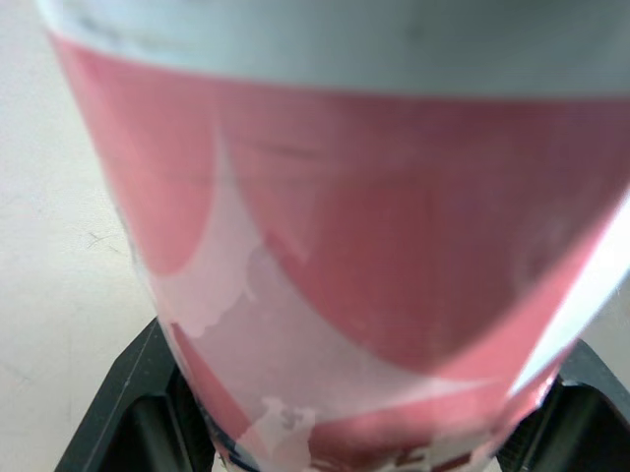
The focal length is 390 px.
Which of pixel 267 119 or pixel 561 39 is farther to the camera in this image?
pixel 561 39

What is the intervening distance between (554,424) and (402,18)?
75mm

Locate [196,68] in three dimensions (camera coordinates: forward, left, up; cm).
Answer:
(6.4, 2.0, 2.8)

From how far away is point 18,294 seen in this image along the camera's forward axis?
10.9 centimetres

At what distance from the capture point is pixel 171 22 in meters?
0.065

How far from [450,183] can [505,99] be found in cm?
2.5

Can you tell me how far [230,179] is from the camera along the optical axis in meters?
0.057

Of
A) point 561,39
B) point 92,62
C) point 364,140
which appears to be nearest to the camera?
point 364,140

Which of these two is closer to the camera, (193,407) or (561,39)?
(193,407)

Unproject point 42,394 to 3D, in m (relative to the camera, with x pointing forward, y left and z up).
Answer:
(0.104, 0.074, -0.043)

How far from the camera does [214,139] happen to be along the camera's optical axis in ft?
0.198

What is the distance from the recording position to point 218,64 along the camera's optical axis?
6.3cm

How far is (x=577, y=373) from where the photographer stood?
6.4 centimetres

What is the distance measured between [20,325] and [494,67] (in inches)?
5.25

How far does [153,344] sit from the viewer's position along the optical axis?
71 mm

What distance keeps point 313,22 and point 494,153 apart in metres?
0.038

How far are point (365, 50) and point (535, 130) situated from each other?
36 millimetres

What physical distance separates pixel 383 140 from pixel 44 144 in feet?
0.370

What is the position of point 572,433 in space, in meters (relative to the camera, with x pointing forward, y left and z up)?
(0.064, -0.042, -0.033)

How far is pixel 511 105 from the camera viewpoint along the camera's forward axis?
7.1 cm

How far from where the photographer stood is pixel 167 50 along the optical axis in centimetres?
6.6

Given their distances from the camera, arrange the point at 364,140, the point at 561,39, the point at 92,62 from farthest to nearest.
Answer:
1. the point at 561,39
2. the point at 92,62
3. the point at 364,140
